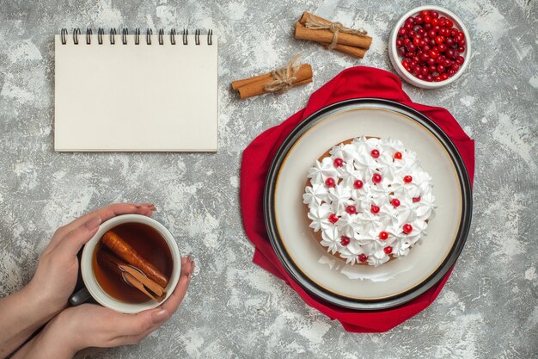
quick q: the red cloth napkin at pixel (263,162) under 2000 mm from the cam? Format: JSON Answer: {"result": true}
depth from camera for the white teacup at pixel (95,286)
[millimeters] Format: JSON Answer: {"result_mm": 881}
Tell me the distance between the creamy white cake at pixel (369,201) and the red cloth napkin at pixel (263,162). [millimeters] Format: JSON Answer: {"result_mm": 171}
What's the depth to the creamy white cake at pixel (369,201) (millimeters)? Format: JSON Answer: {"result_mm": 933}
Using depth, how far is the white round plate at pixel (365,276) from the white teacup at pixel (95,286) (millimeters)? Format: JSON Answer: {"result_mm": 343}
